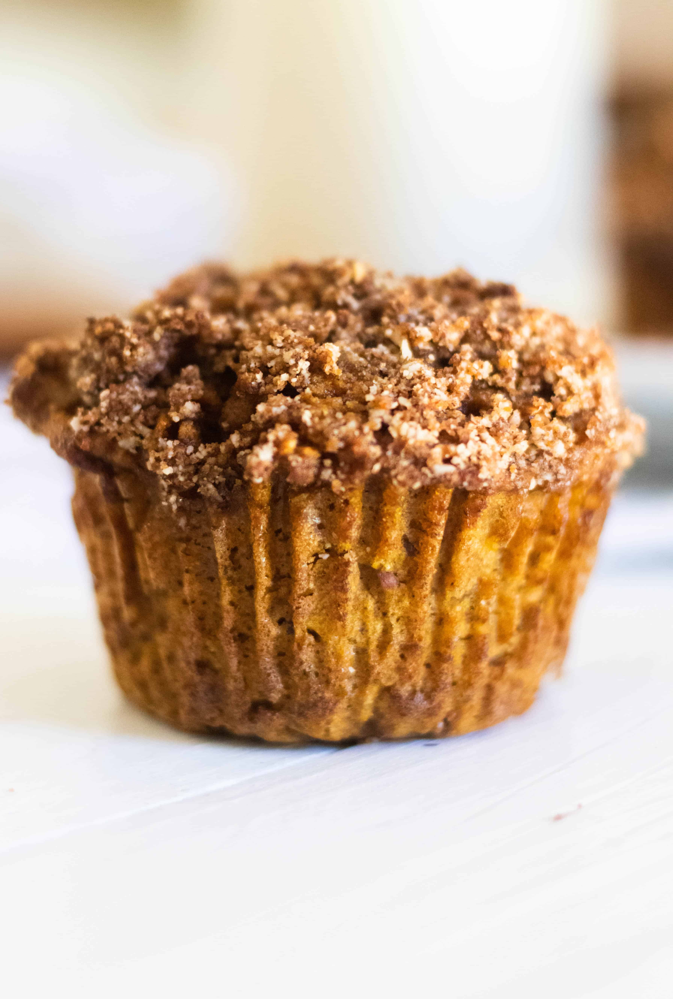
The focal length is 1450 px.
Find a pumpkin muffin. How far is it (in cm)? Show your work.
Position in the image: (335, 494)
Opposite edges: (16, 410), (605, 510)
Span in the image = √((605 − 16)² + (510 − 410)²) = 597 px
True span ≈ 7.5 cm
Distance from the camera = focal length × true span ÷ span in the image = 1450 × 7.5 ÷ 597 = 18.2 cm
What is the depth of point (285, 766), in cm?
18.3
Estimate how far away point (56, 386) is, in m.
0.194
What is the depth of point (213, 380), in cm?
18.1
